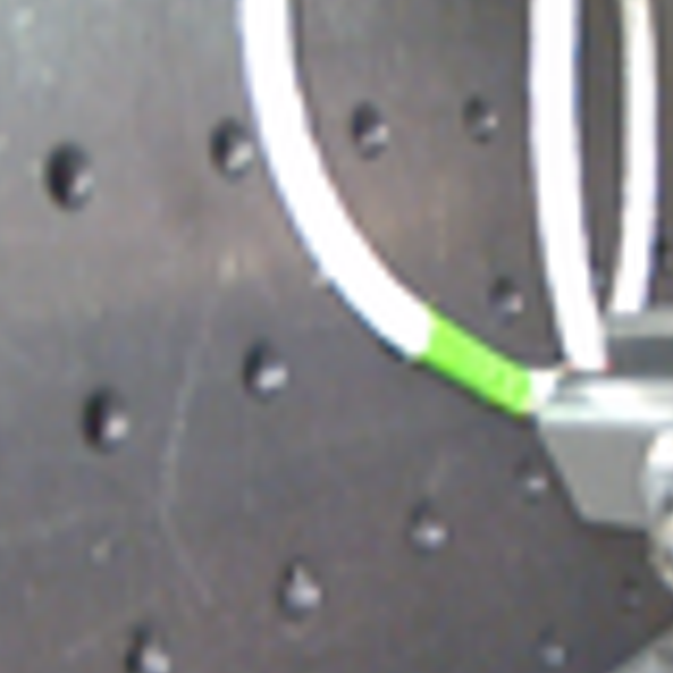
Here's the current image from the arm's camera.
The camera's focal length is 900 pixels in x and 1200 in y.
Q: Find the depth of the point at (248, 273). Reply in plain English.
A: In this image, the depth of the point at (248, 273) is roughly 0.128 m.
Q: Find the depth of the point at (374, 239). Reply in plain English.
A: In this image, the depth of the point at (374, 239) is roughly 0.140 m.
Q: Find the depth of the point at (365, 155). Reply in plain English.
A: In this image, the depth of the point at (365, 155) is roughly 0.143 m.
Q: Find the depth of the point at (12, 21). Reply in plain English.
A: In this image, the depth of the point at (12, 21) is roughly 0.111 m.
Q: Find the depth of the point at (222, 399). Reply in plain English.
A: In this image, the depth of the point at (222, 399) is roughly 0.125 m.
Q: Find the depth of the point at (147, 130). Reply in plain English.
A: In this image, the depth of the point at (147, 130) is roughly 0.121 m.
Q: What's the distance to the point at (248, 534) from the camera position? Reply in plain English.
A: The point at (248, 534) appears at a camera distance of 0.126 m.
